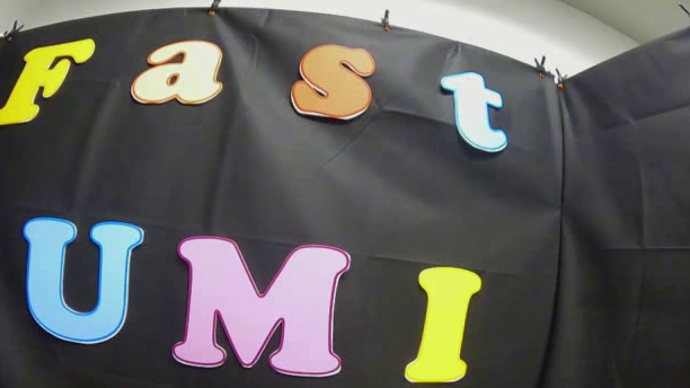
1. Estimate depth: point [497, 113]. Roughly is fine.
Approx. 39 inches.
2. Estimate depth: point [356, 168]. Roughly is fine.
Approx. 34 inches.
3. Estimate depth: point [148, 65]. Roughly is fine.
Approx. 33 inches.
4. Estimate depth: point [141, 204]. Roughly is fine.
Approx. 29 inches.
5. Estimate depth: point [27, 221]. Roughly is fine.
Approx. 26 inches.
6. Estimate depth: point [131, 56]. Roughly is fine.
Approx. 33 inches.
